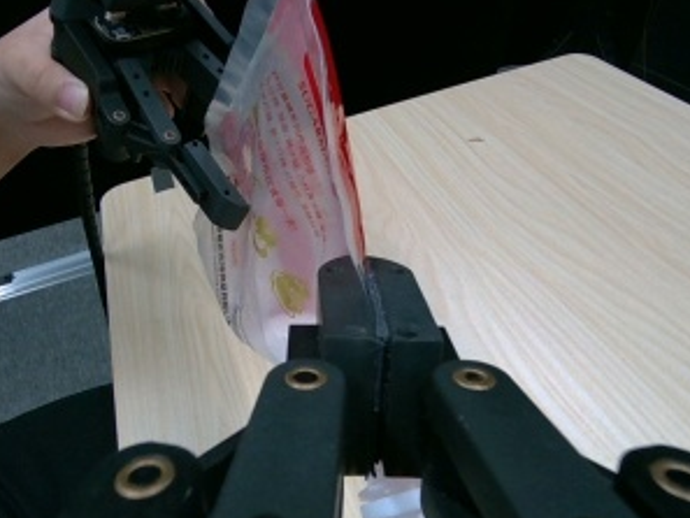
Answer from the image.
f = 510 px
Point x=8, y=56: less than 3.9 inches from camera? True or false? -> false
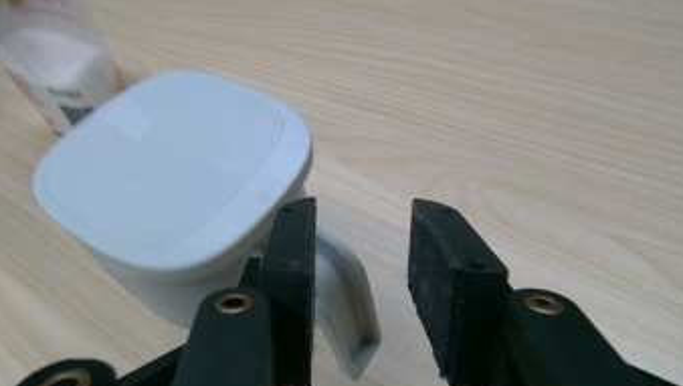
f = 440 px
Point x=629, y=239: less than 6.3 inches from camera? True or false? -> false
